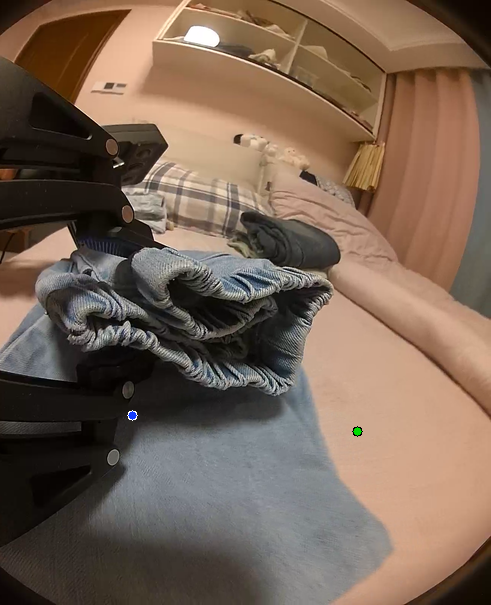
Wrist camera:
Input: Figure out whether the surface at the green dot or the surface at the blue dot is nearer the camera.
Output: The surface at the blue dot
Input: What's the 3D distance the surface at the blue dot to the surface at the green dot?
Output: Approximately 145 mm
